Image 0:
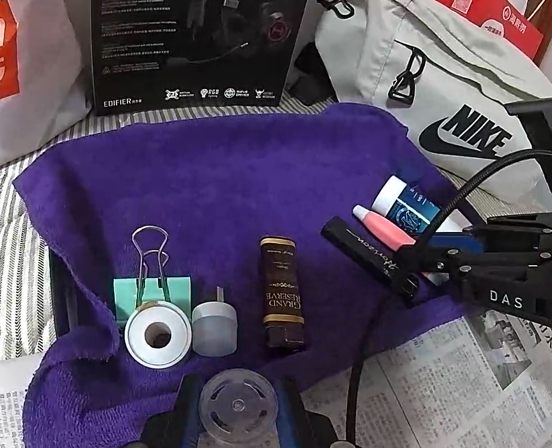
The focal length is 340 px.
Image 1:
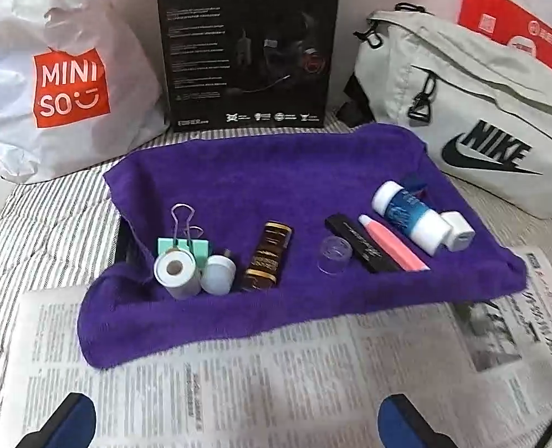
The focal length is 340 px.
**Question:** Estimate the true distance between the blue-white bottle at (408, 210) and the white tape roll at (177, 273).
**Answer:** 0.206m

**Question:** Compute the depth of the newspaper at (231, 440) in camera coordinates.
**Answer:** 0.173m

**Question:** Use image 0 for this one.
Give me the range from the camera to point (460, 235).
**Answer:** 0.217m

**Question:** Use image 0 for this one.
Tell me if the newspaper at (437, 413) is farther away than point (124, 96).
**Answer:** No

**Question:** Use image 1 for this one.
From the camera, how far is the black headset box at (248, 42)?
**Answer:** 0.374m

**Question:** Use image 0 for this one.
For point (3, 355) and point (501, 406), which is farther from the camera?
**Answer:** Point (501, 406)

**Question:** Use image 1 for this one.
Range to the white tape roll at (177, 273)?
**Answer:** 0.229m

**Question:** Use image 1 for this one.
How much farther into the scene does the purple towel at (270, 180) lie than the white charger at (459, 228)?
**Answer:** 0.066m

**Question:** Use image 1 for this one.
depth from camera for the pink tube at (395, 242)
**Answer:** 0.288m

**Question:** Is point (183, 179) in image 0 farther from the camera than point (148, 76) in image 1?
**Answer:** No

